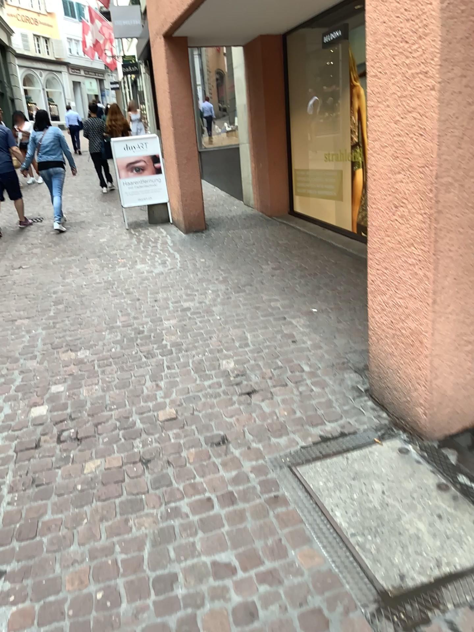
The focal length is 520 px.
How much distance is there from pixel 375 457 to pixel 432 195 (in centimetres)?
117

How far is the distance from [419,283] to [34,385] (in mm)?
2303

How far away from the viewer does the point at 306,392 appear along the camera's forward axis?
2906mm

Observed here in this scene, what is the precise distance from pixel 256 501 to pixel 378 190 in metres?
1.47

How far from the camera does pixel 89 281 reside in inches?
194

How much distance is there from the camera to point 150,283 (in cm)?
474

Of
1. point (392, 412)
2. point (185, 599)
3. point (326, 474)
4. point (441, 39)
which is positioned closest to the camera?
point (185, 599)

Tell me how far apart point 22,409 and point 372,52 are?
8.42ft

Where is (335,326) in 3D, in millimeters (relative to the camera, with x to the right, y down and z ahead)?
(693, 117, 3646)

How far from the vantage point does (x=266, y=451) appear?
2.45m

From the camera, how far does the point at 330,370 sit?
3105 mm

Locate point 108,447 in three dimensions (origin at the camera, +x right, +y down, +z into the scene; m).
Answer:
(-0.63, 0.68, 2.58)

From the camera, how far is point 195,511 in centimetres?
214

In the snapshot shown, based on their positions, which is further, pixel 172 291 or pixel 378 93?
pixel 172 291

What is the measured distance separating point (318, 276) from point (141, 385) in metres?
2.09

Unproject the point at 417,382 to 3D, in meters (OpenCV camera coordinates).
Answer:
(0.86, 0.35, 2.48)

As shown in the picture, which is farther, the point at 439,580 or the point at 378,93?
the point at 378,93

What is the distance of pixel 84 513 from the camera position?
2.16 meters

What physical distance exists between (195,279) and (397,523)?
3.14 meters

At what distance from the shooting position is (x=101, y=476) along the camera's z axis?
2373mm

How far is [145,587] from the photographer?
5.92ft

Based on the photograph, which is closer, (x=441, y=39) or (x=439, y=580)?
(x=439, y=580)

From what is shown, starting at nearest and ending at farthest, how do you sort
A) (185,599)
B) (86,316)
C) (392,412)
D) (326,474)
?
(185,599)
(326,474)
(392,412)
(86,316)
